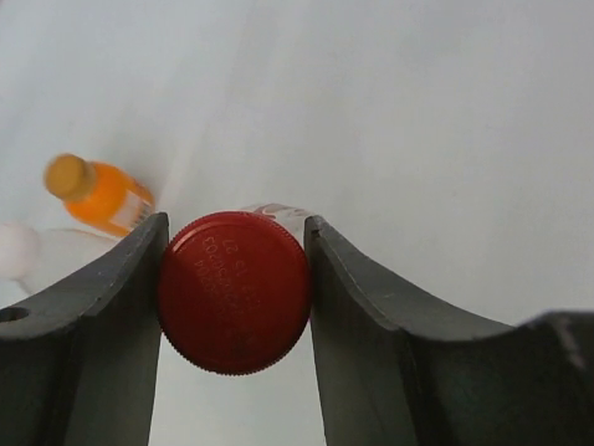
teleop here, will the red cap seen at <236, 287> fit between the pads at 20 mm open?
no
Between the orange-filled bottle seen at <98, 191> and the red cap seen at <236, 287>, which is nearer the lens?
the red cap
